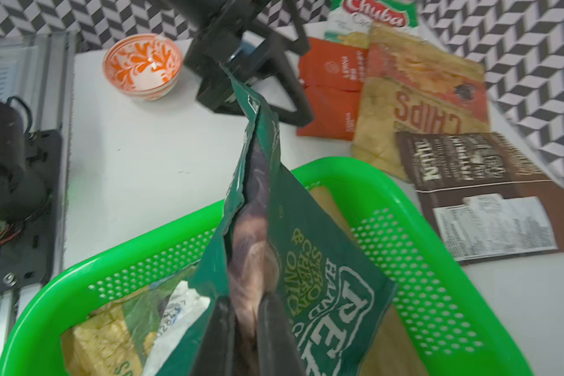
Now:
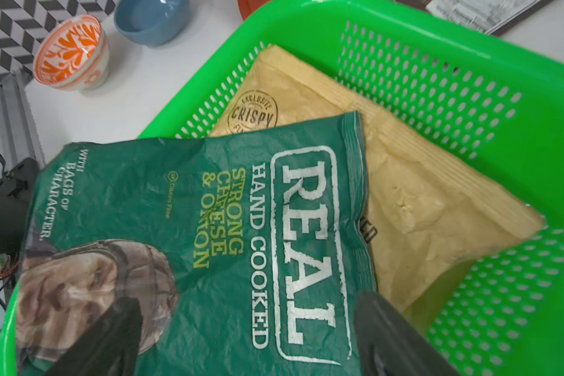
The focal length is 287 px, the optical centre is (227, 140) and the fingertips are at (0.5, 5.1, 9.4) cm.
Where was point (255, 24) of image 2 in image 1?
[321, 167]
